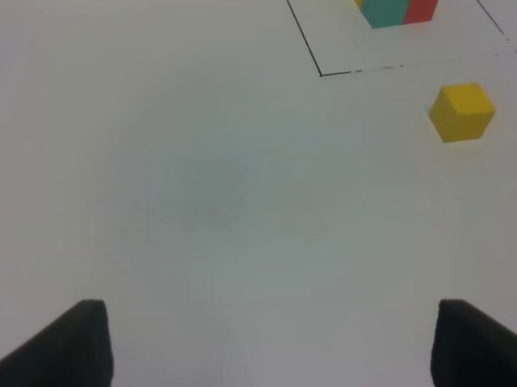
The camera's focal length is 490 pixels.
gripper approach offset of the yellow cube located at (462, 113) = 0.35 metres
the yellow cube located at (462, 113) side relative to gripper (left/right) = right
